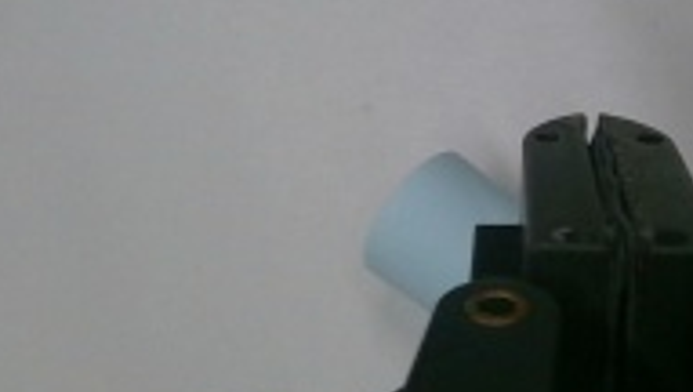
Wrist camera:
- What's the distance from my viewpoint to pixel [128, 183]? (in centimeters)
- 21.4 cm
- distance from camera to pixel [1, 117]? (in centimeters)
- 23.3 cm
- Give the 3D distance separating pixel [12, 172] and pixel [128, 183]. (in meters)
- 0.033 m
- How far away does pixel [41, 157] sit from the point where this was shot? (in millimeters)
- 224 mm
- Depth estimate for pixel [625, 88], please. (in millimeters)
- 182 mm
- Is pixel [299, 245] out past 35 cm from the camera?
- no
